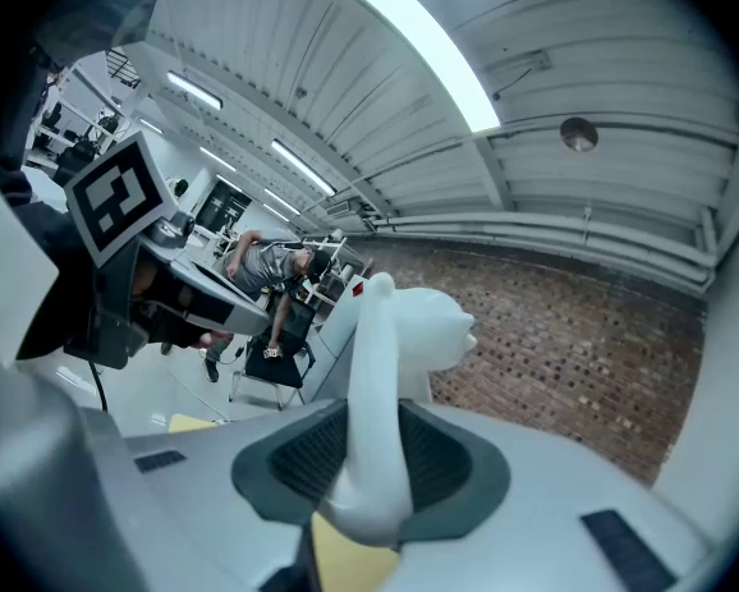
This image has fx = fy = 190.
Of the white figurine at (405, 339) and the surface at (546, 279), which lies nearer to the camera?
the white figurine at (405, 339)

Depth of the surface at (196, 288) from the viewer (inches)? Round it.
4 in

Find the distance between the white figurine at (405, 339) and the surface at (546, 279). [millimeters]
1816 mm

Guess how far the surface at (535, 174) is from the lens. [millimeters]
1073 mm

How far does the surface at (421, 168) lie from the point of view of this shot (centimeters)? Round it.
181 cm

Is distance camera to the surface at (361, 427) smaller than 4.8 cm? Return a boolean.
false

